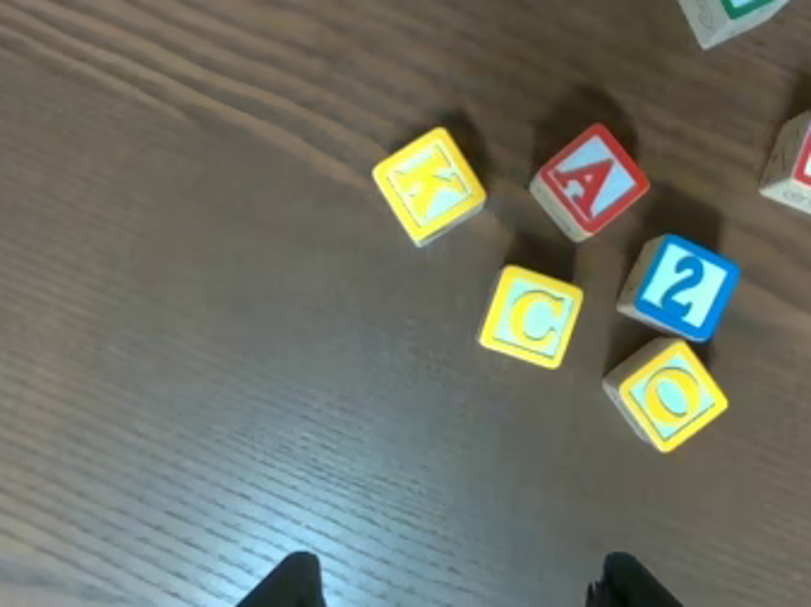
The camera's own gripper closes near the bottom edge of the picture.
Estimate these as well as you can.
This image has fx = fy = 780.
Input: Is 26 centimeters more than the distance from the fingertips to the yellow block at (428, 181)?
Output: Yes.
